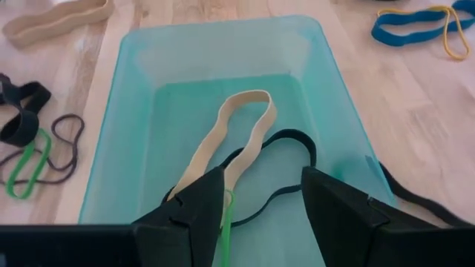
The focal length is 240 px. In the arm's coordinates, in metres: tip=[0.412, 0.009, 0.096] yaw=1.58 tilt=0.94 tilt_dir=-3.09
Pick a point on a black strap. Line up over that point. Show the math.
Black strap: at (18, 132)
Spot straight below the gripper: (259, 227)
Gap right in the picture ~ -0.220 m
Gap up in the picture ~ 0.078 m
Picture right, in the arm's axes = (cos(yaw), sin(yaw)) = (cos(1.58), sin(1.58)) = (-0.009, 1.000)
Picture up, in the arm's axes = (-sin(yaw), cos(yaw)) = (-1.000, -0.009)
Move = gap right * picture right + gap up * picture up = -0.220 * (-0.009, 1.000) + 0.078 * (-1.000, -0.009) = (-0.076, -0.221) m
Goal = tip + move = (0.412, 0.009) + (-0.076, -0.221) = (0.336, -0.212) m
Distance to move = sqrt((-0.076)**2 + (-0.221)**2) = 0.234 m
Lined up already (within 0.02 m)? 0.234 >= 0.02, so no
